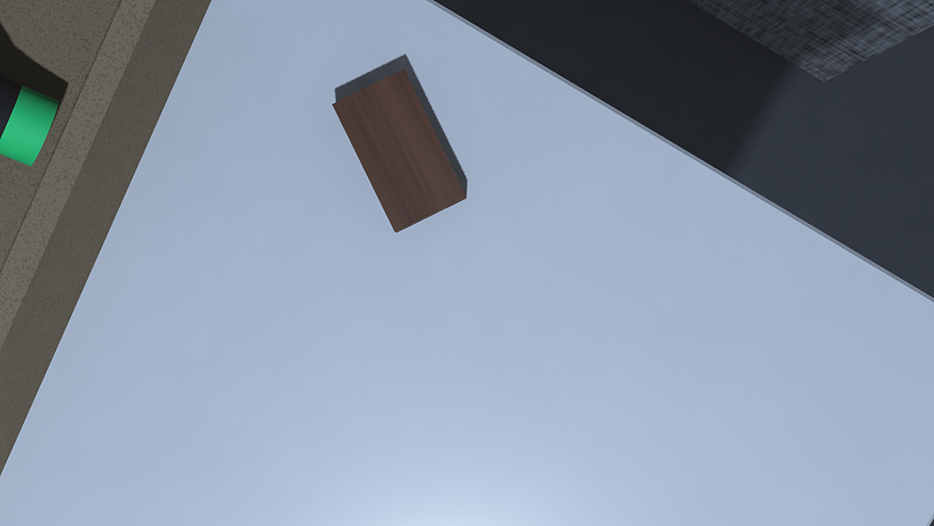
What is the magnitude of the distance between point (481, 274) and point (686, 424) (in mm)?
111

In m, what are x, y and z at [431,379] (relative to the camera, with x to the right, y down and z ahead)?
(-0.015, 0.051, 0.577)

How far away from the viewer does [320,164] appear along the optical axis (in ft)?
1.893

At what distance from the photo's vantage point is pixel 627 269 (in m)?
0.577

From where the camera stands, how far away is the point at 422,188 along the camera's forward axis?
1.836 feet

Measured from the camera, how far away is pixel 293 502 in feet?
1.891

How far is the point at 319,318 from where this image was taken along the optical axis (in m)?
0.577

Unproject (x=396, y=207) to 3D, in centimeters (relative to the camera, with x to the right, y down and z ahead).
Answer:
(-3.0, -2.3, 55.9)

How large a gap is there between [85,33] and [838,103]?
1103mm

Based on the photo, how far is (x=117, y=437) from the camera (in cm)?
57.7

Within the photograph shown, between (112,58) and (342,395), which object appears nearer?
(112,58)

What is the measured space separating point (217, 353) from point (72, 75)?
13.6cm

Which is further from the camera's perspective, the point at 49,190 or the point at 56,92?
the point at 56,92

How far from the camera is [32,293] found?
510 millimetres

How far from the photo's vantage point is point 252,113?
57.7 centimetres

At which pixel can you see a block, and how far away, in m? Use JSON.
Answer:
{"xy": [399, 150], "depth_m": 0.560}

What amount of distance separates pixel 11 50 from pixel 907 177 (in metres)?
1.163

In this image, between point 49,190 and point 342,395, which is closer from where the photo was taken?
point 49,190
